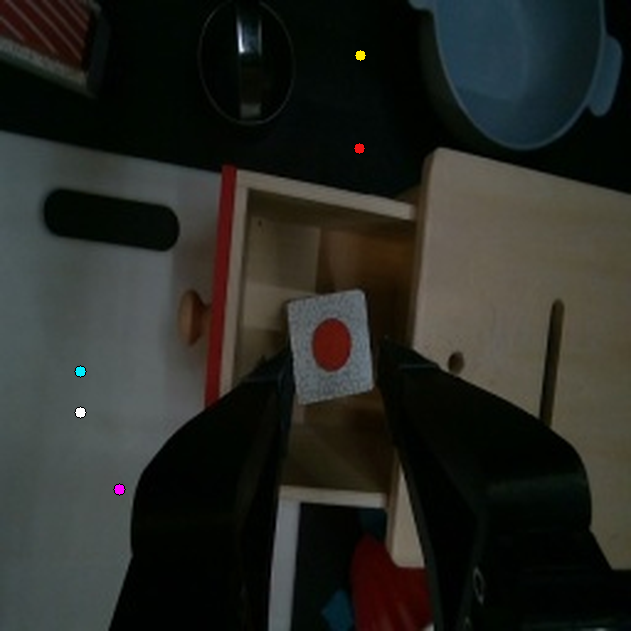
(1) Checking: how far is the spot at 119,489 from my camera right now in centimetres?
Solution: 26.6 centimetres
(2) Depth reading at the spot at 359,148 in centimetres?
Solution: 28.6 centimetres
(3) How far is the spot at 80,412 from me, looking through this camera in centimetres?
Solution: 25.8 centimetres
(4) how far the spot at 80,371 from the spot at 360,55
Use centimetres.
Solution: 25.8 centimetres
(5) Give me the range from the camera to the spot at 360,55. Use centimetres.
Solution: 28.3 centimetres
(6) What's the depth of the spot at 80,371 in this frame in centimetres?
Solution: 25.6 centimetres
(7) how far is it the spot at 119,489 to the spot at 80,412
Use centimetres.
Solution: 4.8 centimetres
